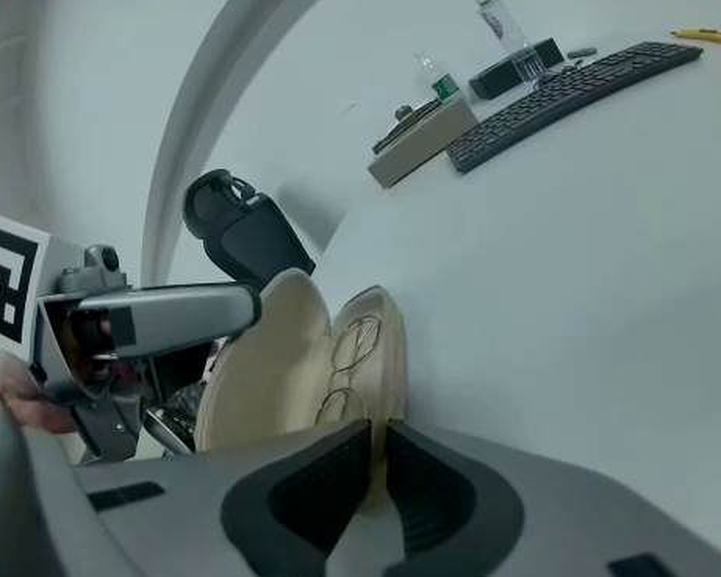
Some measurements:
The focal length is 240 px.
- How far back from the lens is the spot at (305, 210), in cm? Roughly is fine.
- approx. 102 cm
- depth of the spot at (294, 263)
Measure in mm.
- approx. 905 mm
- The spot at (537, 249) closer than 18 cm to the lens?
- yes
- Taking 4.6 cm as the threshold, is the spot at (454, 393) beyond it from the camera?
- yes
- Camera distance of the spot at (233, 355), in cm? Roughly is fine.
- approx. 14 cm
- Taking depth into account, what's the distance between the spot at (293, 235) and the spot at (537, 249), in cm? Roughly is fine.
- approx. 98 cm
